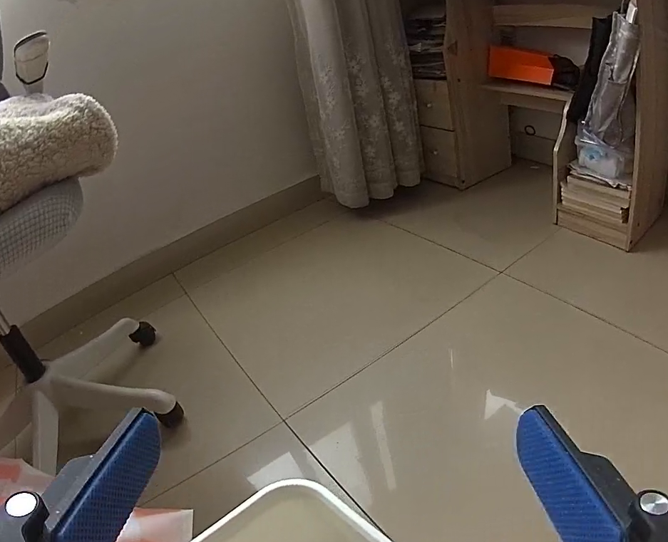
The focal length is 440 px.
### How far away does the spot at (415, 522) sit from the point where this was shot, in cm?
about 54.2 centimetres

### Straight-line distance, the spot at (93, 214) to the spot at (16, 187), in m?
about 0.750 metres

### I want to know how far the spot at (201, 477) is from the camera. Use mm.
about 668 millimetres

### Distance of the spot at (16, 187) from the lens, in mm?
about 452 millimetres

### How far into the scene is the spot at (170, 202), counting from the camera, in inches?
about 49.6 inches

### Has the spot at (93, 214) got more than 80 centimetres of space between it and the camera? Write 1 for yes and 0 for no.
1

